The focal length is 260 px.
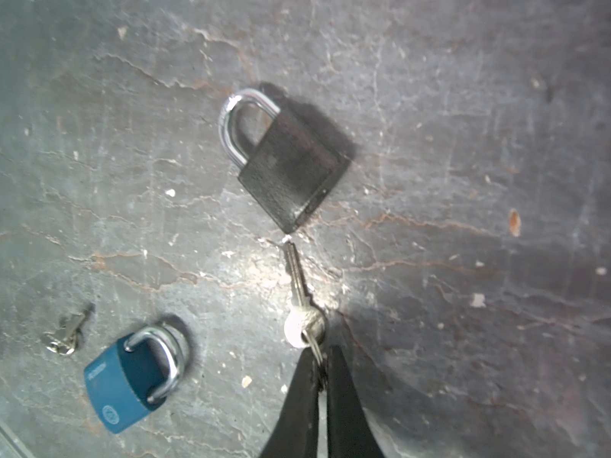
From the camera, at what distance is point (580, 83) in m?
0.063

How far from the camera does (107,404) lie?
0.138 meters

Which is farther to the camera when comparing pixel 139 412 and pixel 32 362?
pixel 32 362

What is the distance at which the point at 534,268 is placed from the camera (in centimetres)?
7.3

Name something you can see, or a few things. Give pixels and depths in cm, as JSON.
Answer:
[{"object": "silver key", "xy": [298, 278], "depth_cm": 10.4}, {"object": "black padlock", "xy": [292, 166], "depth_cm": 8.6}]

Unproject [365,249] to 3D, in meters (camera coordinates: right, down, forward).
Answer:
(0.022, 0.007, 0.092)

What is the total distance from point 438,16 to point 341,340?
10.9 centimetres

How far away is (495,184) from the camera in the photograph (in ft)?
0.242

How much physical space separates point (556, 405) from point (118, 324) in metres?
0.196

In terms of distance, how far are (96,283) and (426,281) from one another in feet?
0.577

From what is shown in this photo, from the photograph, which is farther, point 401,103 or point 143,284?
point 143,284

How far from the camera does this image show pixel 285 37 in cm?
9.5

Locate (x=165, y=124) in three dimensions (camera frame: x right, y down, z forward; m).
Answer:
(-0.065, -0.046, 0.123)

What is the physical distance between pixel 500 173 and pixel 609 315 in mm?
47

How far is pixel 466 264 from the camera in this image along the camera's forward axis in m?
0.080

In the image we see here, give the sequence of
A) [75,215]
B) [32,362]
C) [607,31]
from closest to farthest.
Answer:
[607,31]
[75,215]
[32,362]

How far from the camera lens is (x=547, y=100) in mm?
67

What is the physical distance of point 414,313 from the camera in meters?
0.088
